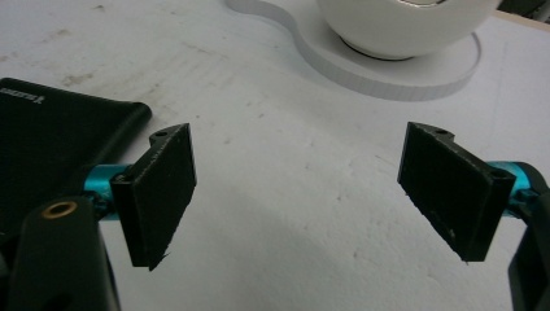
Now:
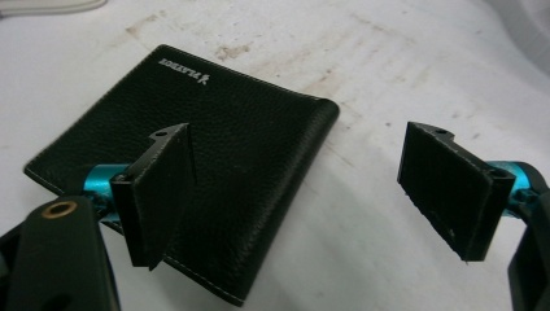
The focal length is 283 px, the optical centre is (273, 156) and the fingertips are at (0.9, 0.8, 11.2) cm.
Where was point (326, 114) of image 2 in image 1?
[138, 113]
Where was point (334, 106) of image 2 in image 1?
[144, 107]
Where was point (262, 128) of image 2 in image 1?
[83, 129]
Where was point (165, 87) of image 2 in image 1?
[2, 109]
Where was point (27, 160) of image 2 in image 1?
out of view
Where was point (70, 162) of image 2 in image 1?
out of view
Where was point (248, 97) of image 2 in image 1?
[75, 108]
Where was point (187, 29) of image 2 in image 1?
[37, 65]
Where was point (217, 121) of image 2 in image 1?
[46, 128]
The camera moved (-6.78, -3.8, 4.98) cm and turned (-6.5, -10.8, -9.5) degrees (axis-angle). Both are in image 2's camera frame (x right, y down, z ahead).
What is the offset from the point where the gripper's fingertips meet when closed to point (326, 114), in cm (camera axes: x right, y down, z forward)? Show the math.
Same point in image 1: (138, 113)
Lens distortion: small
With the camera's turn undone = (138, 113) rotated by (6.5, 10.8, 9.5) degrees = (207, 67)
Parallax in x = 207 − 326 = -119 px
Pixels from centre = 207 − 273 = -66 px
Depth = (focal length × move right − pixels from centre × move ahead) / parallax = (283 × (-6.78) − (-66) × 4.98) / (-119) = (-1918.74 − (-328.68)) / (-119) = -1590.06 / (-119) = 13.4 cm
Right of the camera = (x − centre x) × depth / focal length = (326 − 273) × 13.4 / 283 = 2.5 cm
Down from the camera = (y − centre y) × depth / focal length = (114 − 156) × 13.4 / 283 = -2.0 cm
From the fingertips = (right, down, depth) − fingertips = (2.5, -2.0, 13.4) − (0.9, 0.8, 11.2) = (1.6, -2.8, 2.2) cm
Would the fingertips close on that exact spot? no
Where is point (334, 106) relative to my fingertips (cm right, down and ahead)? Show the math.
Same point in image 1: (144, 107)
Lens distortion: small
With the camera's turn undone = (144, 107) rotated by (6.5, 10.8, 9.5) degrees = (213, 61)
Parallax in x = 213 − 334 = -121 px
Pixels from centre = 213 − 273 = -60 px
Depth = (focal length × move right − pixels from centre × move ahead) / parallax = (283 × (-6.78) − (-60) × 4.98) / (-121) = (-1918.74 − (-298.8)) / (-121) = -1619.94 / (-121) = 13.4 cm
Right of the camera = (x − centre x) × depth / focal length = (334 − 273) × 13.4 / 283 = 2.9 cm
Down from the camera = (y − centre y) × depth / focal length = (106 − 156) × 13.4 / 283 = -2.4 cm
From the fingertips = (right, down, depth) − fingertips = (2.9, -2.4, 13.4) − (0.9, 0.8, 11.2) = (2.0, -3.2, 2.2) cm
Would the fingertips close on that exact spot? no
